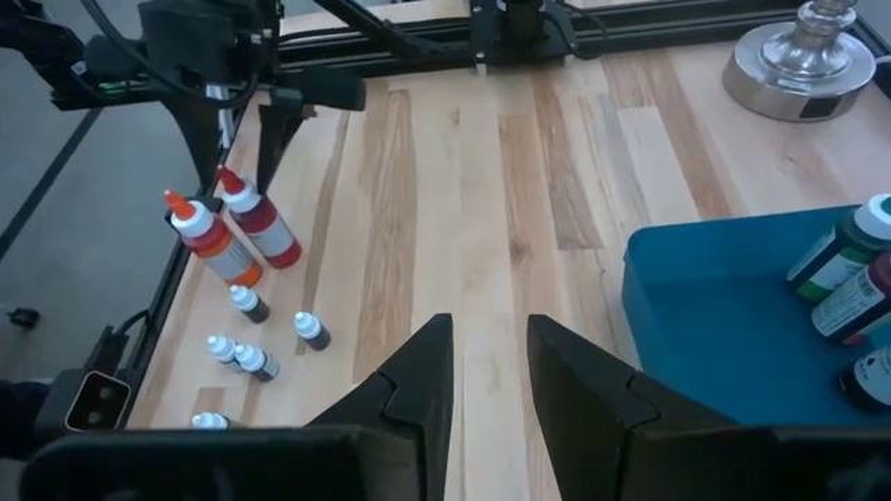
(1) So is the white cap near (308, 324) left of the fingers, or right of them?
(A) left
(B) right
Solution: (A) left
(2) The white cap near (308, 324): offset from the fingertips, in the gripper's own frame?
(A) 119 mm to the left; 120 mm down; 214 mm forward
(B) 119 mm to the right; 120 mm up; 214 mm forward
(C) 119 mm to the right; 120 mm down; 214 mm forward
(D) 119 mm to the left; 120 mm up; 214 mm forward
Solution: (A) 119 mm to the left; 120 mm down; 214 mm forward
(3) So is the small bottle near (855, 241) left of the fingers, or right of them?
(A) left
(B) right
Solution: (B) right
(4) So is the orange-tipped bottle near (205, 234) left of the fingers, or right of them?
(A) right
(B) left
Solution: (B) left
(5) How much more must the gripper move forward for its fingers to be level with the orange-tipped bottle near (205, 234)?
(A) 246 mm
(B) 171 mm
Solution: (A) 246 mm
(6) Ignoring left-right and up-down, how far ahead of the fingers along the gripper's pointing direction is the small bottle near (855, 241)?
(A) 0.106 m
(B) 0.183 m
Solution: (B) 0.183 m
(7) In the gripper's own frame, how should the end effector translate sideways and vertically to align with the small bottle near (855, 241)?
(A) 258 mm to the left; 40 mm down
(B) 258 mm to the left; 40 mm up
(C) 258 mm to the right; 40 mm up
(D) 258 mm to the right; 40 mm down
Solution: (D) 258 mm to the right; 40 mm down
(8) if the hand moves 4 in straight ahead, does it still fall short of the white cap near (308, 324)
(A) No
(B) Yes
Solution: (B) Yes
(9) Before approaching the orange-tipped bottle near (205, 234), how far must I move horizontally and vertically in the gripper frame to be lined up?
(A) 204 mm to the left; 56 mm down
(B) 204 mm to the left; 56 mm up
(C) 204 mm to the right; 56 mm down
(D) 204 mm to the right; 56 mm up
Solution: (A) 204 mm to the left; 56 mm down
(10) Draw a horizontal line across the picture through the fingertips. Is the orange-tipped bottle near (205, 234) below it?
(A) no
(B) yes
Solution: (A) no
